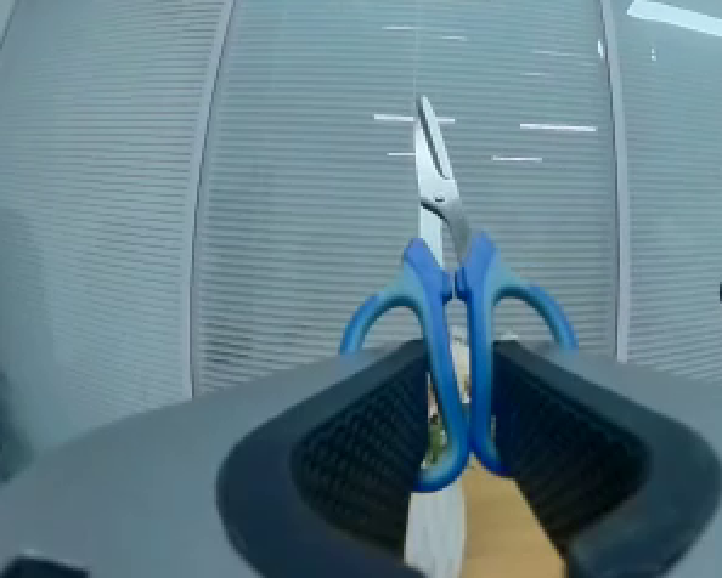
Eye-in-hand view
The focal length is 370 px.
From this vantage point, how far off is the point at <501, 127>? 791 mm
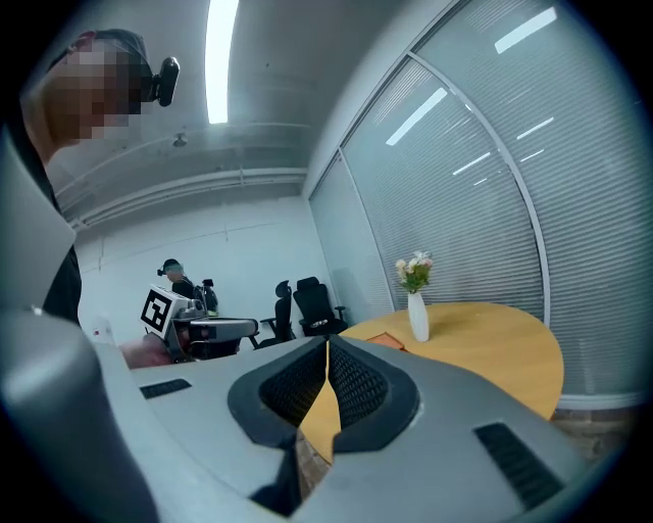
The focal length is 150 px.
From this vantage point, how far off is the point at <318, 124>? 1647 mm
